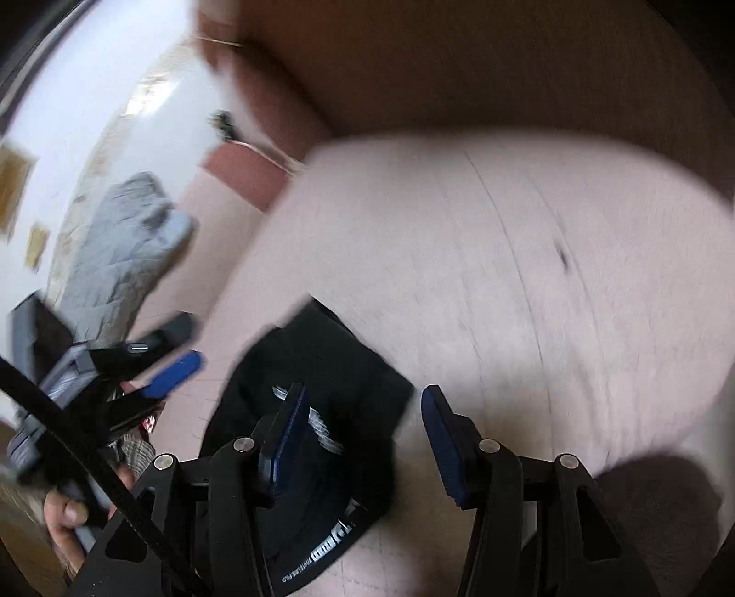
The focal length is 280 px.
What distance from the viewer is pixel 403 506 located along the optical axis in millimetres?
145

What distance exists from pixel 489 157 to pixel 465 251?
4.45 inches

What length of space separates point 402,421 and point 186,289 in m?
0.633

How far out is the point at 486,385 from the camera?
0.145 meters

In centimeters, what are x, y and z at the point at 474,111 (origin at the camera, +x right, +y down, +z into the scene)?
(13.0, -23.8, 24.6)

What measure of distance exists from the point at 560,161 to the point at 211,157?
0.773 meters

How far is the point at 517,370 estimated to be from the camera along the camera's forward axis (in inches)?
5.33

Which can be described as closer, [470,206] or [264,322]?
[470,206]

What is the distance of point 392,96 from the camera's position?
1.063 ft

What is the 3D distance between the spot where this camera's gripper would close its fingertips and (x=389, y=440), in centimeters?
6.3

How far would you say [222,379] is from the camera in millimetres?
398

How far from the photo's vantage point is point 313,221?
395mm

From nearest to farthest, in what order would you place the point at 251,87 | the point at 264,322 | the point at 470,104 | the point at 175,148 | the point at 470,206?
the point at 470,206 < the point at 470,104 < the point at 264,322 < the point at 251,87 < the point at 175,148

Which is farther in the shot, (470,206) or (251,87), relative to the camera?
(251,87)

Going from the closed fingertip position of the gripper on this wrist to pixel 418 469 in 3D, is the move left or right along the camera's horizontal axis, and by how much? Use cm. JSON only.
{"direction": "right", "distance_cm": 3.3}

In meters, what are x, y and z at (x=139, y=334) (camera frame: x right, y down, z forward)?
(-0.613, 0.050, 0.593)

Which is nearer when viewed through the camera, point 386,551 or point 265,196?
point 386,551

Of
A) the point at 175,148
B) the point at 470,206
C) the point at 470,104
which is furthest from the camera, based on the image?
the point at 175,148

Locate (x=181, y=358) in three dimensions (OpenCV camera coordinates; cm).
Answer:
(-15.3, 3.6, 20.0)

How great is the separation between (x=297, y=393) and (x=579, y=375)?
135 millimetres

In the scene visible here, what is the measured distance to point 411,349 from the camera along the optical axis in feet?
0.620

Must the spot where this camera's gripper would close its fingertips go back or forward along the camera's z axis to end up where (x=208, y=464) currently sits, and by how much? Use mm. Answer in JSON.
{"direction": "back", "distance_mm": 64}

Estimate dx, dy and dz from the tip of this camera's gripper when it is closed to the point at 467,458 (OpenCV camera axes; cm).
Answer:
(2.8, 0.4, -6.1)

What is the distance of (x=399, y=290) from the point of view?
0.221m

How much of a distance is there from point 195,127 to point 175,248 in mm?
459

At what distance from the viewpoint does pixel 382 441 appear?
0.559 feet

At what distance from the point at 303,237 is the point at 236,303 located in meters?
0.193
